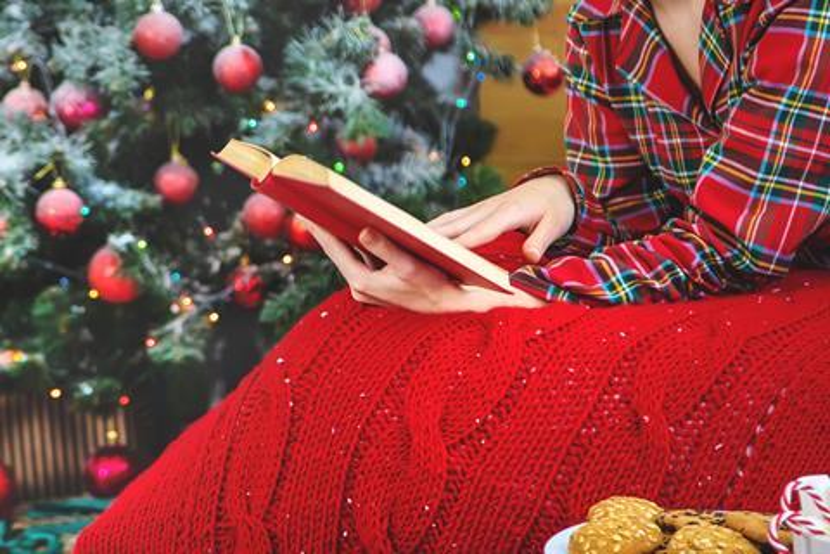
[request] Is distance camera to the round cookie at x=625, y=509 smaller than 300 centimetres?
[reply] yes
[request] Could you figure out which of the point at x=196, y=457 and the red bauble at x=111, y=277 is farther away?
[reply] the red bauble at x=111, y=277
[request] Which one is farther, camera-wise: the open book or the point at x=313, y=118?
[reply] the point at x=313, y=118
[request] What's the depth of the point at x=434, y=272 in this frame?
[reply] around 144 centimetres
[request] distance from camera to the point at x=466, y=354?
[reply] around 140 centimetres
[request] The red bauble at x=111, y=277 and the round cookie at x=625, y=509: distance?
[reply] around 134 centimetres
